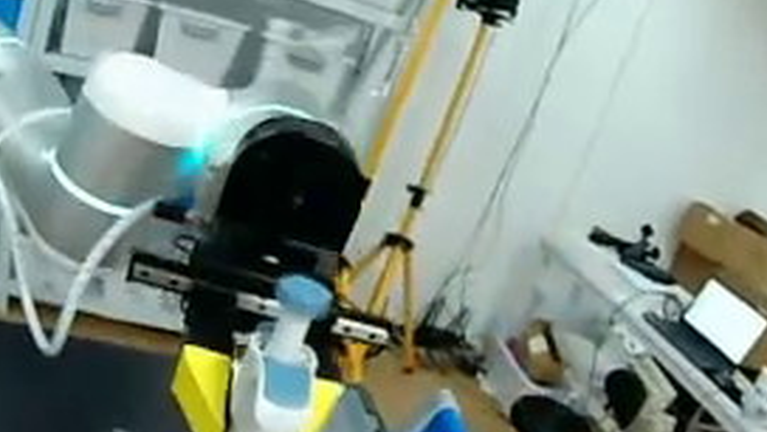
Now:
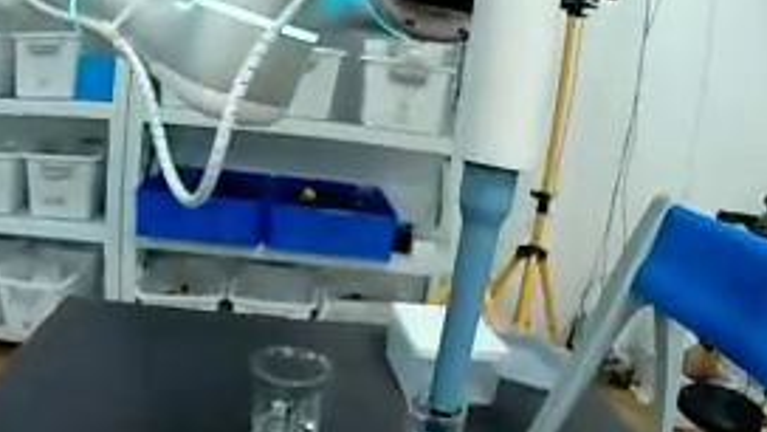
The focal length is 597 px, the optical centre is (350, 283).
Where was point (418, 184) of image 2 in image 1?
hidden
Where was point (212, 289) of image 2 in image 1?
hidden
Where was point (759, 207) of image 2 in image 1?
[635, 234]
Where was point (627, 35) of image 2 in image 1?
[540, 45]
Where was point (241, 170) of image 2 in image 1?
hidden
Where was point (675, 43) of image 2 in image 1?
[588, 61]
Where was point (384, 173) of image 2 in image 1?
hidden
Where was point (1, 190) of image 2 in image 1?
out of view
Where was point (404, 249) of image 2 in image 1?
hidden
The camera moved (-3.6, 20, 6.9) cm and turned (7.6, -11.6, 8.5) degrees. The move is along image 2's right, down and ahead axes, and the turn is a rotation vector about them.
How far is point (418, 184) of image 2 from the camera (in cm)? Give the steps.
In image 1: hidden, so can't triangulate
Depth by eye ~ 245.3 cm
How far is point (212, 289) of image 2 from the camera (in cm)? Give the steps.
In image 1: hidden, so can't triangulate
Depth by eye ~ 211.7 cm
